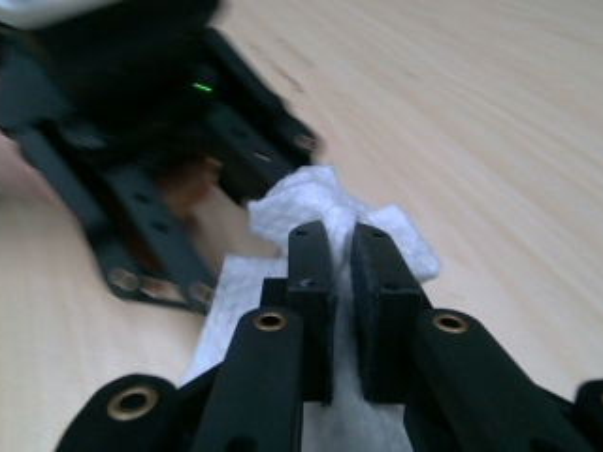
**Tell which is farther away: pixel <283, 202> or pixel <140, 360>.
(A) pixel <283, 202>
(B) pixel <140, 360>**
(B) pixel <140, 360>

**whats closer to the camera pixel <174, 91> or pixel <485, 38>
(A) pixel <485, 38>
(B) pixel <174, 91>**
(B) pixel <174, 91>

**40 centimeters — is pixel <377, 206> closer than that to the camera?
(A) Yes
(B) No**
(A) Yes

**Report the depth value at pixel <155, 219>.
(A) 12 centimeters
(B) 7 centimeters**
(A) 12 centimeters

**Are the camera and pixel <602, 274> separated by more than 27 centimeters?
(A) Yes
(B) No**
(B) No

**Now find how far pixel <485, 38> is from pixel <602, 274>.
(A) 48 centimeters
(B) 23 centimeters**
(B) 23 centimeters

